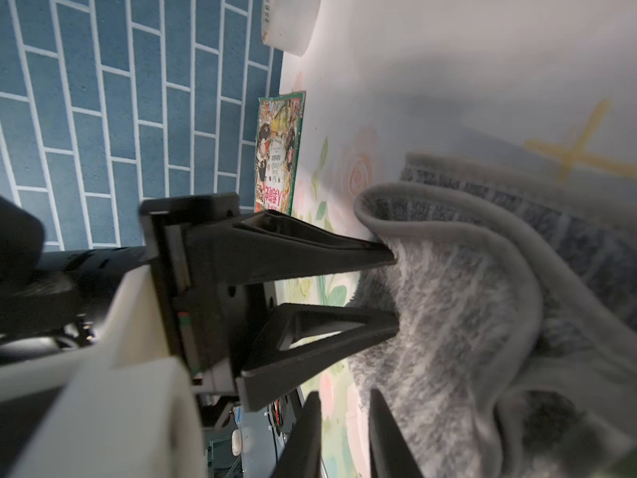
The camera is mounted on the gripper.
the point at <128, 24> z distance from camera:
0.41 metres
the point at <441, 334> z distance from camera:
0.11 metres
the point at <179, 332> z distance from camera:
0.11 metres
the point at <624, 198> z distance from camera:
0.07 metres
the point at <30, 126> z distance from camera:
0.42 metres
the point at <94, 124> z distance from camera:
0.44 metres
